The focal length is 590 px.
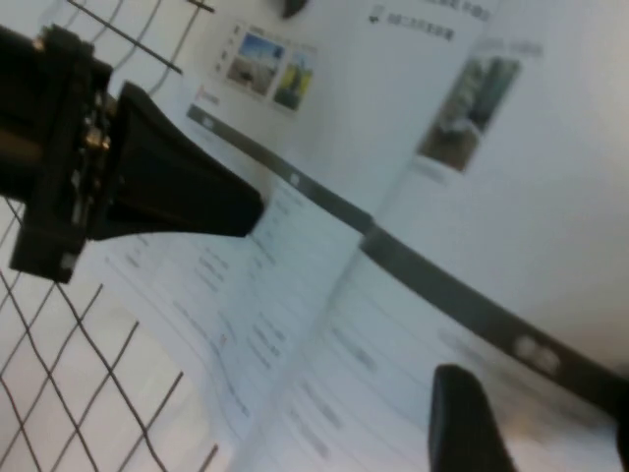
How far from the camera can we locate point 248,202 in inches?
10.57

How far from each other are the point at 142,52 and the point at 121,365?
0.212 meters

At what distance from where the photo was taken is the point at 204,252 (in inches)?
11.98

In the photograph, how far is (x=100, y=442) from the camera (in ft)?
1.138

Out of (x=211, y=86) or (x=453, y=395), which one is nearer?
(x=453, y=395)

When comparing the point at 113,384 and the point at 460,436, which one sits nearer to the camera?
the point at 460,436

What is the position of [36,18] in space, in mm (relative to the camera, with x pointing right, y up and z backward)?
(-251, 211, -548)

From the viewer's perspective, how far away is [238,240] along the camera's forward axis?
291mm

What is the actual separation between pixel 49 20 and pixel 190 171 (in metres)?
0.383

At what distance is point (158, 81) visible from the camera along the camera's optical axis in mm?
391

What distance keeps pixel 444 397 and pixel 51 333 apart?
0.376 m

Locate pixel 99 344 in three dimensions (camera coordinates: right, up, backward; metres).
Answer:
(-0.131, -0.059, -0.370)

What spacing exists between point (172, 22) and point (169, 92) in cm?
5.4

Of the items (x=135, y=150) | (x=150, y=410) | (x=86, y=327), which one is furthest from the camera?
(x=86, y=327)

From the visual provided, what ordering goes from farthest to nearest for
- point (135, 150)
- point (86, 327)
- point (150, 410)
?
point (86, 327) > point (150, 410) > point (135, 150)

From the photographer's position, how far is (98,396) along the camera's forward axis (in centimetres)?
35.9

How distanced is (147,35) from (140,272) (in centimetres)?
17.7

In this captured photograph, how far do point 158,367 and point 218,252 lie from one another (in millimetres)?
74

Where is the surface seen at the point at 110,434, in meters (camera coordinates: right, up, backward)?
(-0.114, -0.105, -0.339)

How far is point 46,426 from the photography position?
1.294ft

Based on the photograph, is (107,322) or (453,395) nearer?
(453,395)

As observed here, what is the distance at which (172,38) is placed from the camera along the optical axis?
390 millimetres

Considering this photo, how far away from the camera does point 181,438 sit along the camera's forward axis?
293 mm
